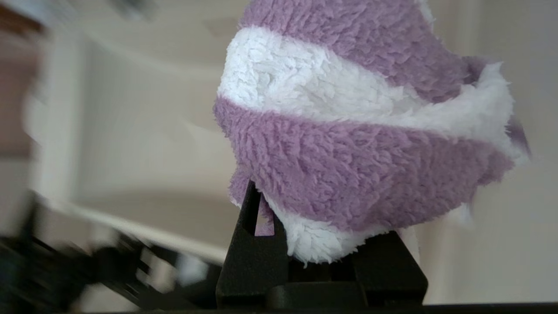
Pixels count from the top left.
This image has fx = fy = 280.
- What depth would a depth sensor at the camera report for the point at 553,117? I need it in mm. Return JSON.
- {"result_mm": 262}
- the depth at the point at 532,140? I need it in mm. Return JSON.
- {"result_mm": 270}
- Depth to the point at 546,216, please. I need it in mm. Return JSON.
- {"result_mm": 264}
